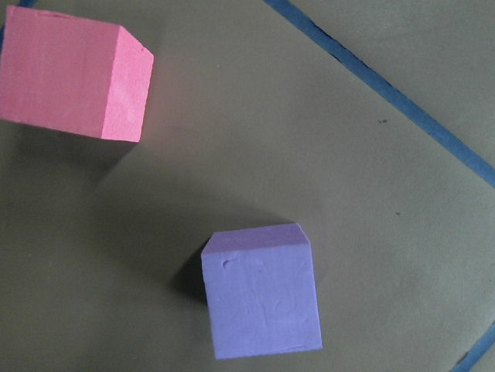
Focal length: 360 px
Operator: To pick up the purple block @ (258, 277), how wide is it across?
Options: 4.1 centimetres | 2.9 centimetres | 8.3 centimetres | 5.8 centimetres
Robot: 5.8 centimetres
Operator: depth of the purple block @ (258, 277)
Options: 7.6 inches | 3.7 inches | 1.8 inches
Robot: 7.6 inches
